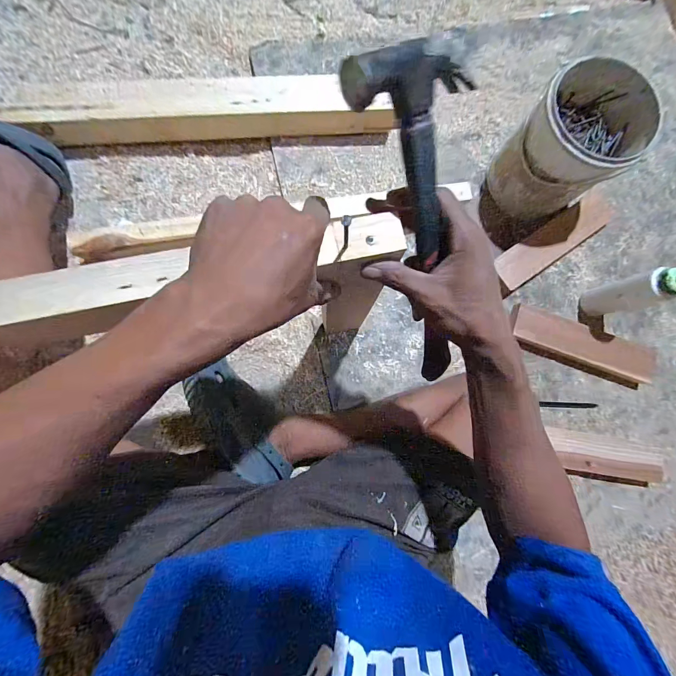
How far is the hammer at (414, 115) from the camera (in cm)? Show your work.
Edges: (350, 55), (442, 374)
Real span across the line of sight ≈ 29.0 cm
Span in the image = √((442 − 350)² + (374 − 55)²) = 332 px
Focal length ≈ 320 px
Depth = focal length × real span ÷ span in the image = 320 × 29.0 ÷ 332 = 28.0 cm
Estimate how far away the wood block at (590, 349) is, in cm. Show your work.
Edges: (510, 320), (654, 373)
Real span across the line of sight ≈ 30.1 cm
Span in the image = √((654 − 510)² + (373 − 320)²) = 153 px
Depth = focal length × real span ÷ span in the image = 320 × 30.1 ÷ 153 = 63.0 cm
